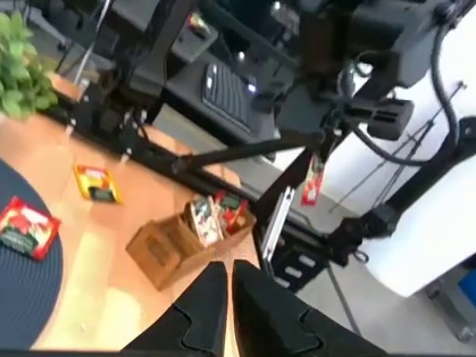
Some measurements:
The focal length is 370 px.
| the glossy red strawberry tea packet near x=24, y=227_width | 0.067 metres |
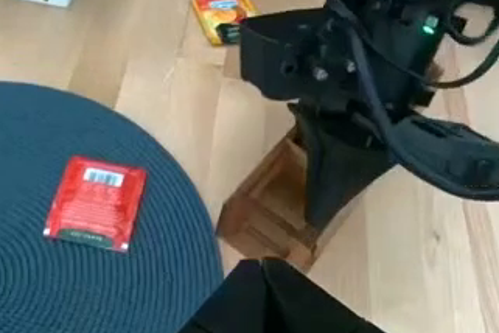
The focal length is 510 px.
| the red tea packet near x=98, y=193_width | 0.066 metres |
